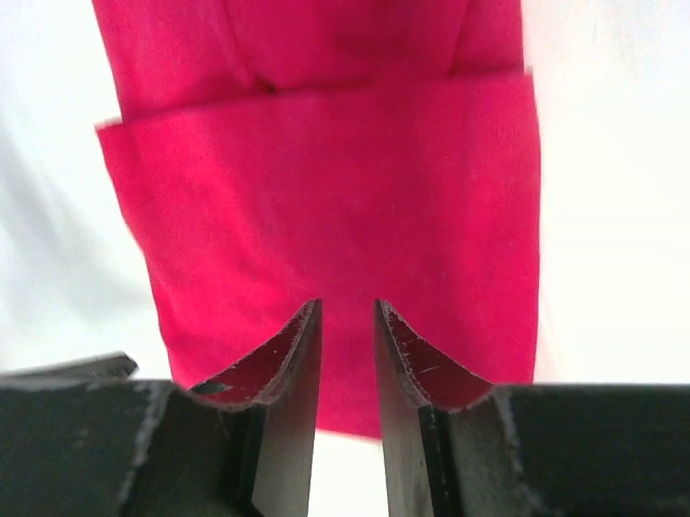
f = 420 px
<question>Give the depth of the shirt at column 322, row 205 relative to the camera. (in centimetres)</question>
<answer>24.3 centimetres.</answer>
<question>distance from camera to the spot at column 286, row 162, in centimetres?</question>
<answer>24.2 centimetres.</answer>
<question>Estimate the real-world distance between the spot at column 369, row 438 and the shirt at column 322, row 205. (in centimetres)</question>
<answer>15.8 centimetres.</answer>
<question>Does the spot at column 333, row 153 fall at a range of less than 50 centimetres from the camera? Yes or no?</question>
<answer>Yes.</answer>
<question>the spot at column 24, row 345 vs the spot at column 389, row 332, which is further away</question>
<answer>The spot at column 24, row 345.</answer>
